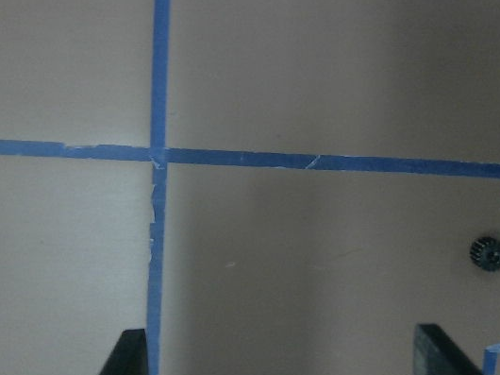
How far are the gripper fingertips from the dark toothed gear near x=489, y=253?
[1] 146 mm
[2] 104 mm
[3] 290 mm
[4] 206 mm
[4]

